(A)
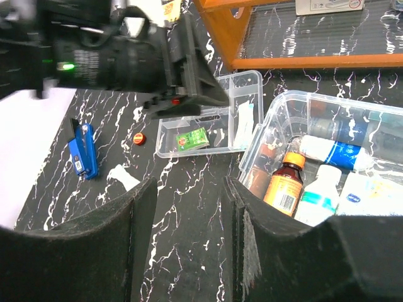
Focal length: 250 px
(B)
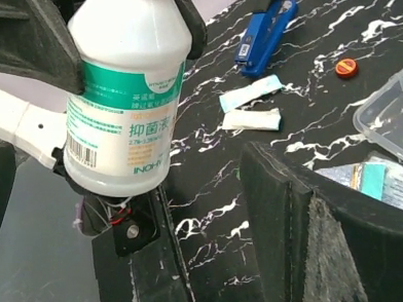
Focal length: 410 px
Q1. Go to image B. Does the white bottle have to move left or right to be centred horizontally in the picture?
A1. right

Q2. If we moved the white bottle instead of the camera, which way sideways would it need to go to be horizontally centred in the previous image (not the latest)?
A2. left

